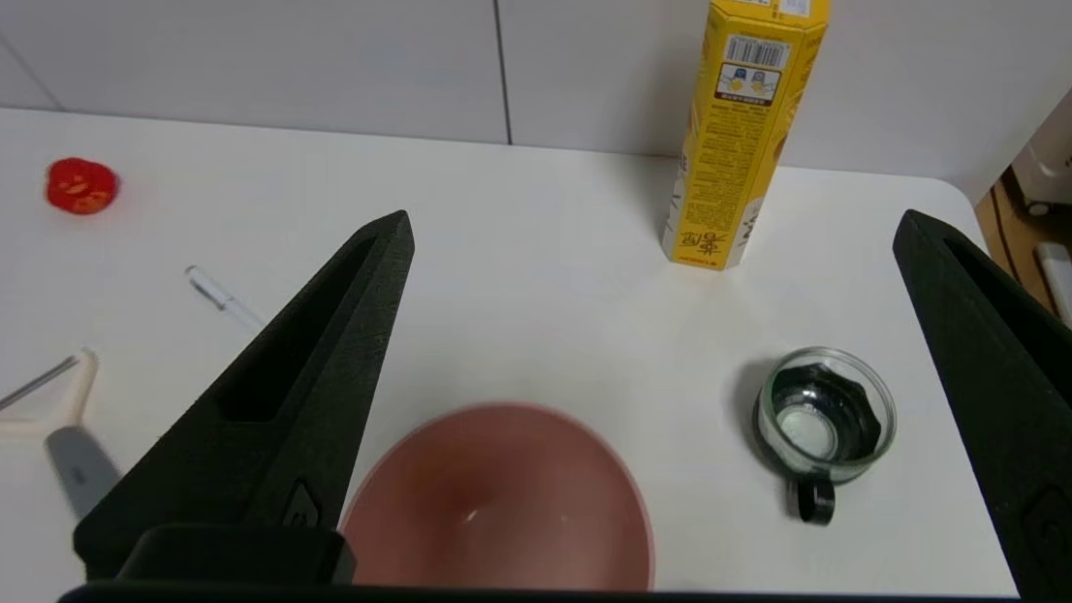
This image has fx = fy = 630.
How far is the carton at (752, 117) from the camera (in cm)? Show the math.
Actual span ≈ 5.9 cm
Endpoints: (691, 104), (791, 126)
Span in the image = √((791 - 691)² + (126 - 104)²) = 102 px
Depth = focal length × actual span / span in the image = 630 × 5.9 / 102 = 36.4 cm
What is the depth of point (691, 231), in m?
0.450
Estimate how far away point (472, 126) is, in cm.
53.6
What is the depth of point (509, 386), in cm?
42.2
